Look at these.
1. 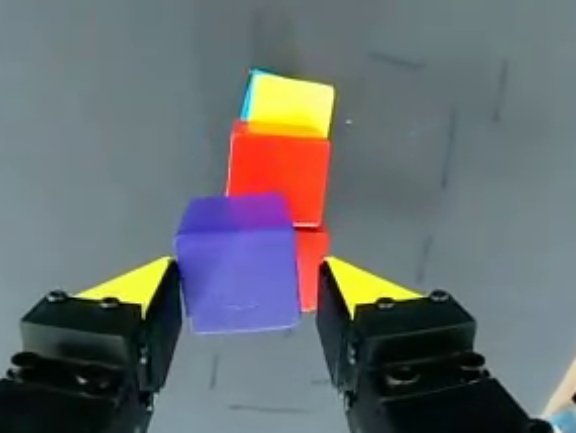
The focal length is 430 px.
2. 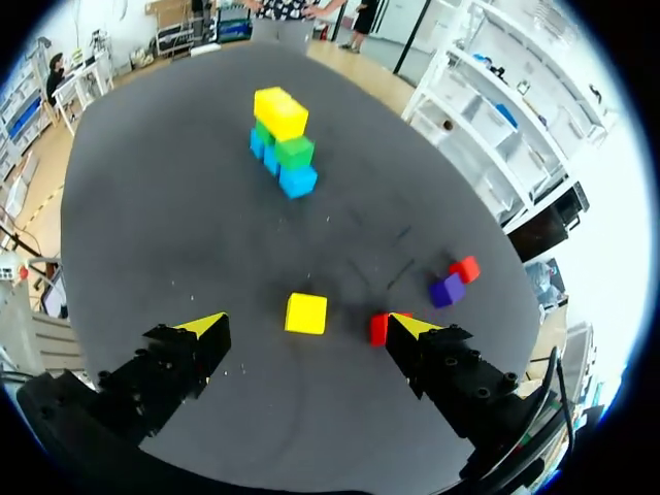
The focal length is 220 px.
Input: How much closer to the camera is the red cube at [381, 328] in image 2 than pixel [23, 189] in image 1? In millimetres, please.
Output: 60 mm.
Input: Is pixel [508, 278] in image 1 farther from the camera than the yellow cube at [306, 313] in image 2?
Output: Yes.
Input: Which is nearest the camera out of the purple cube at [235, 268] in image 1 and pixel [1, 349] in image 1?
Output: The purple cube at [235, 268] in image 1.
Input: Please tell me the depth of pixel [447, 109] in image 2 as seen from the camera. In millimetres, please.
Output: 1018 mm.
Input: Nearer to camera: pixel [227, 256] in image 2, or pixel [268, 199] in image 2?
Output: Pixel [227, 256] in image 2.
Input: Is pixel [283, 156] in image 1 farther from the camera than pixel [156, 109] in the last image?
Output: No.
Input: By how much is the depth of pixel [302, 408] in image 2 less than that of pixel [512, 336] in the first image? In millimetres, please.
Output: 161 mm.
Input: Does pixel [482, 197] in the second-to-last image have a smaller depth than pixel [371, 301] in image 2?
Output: No.
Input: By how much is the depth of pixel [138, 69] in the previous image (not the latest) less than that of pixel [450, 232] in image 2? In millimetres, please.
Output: 60 mm.
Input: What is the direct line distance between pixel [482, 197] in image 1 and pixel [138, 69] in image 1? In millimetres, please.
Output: 234 mm.
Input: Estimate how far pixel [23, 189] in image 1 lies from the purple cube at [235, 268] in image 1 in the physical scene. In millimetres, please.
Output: 213 mm.
